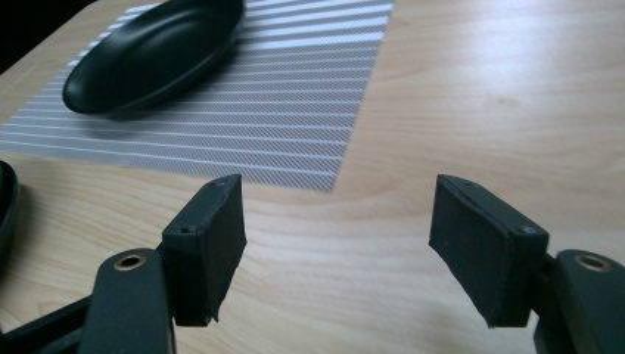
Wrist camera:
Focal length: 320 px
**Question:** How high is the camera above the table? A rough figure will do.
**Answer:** around 0.16 metres

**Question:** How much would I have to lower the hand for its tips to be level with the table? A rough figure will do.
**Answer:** around 0.06 metres

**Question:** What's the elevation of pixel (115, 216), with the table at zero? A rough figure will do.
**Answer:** around 0.00 metres

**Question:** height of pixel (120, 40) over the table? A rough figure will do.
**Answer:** around 0.02 metres

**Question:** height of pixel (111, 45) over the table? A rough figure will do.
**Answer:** around 0.02 metres

